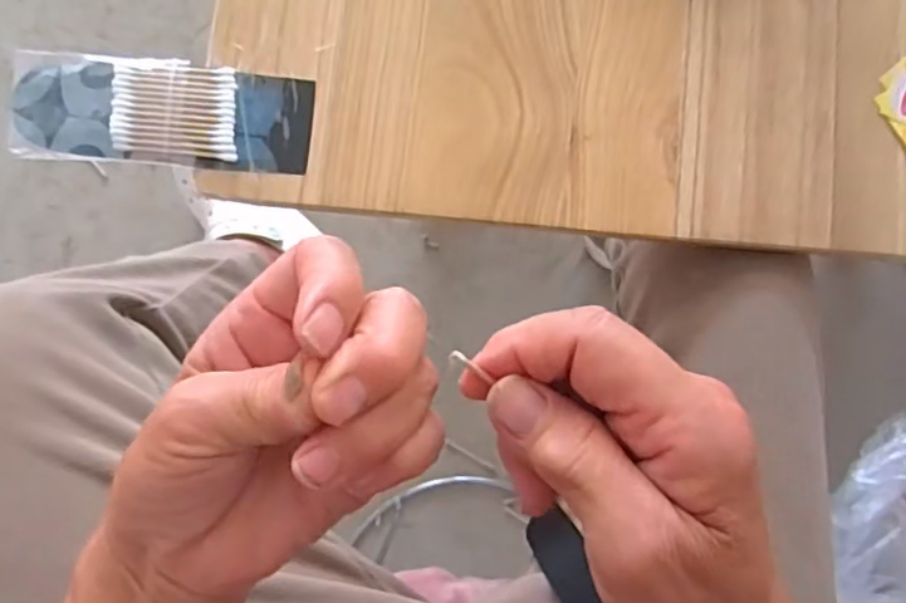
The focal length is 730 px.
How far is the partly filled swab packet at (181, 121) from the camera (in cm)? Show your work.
Edge pixels: (9, 102), (313, 123)
True size ~ 18.4 cm
Size in the image = sqrt((313 - 9)**2 + (123 - 102)**2) = 305 px
Distance from the camera = focal length * true size / size in the image = 730 * 18.4 / 305 = 44.0 cm
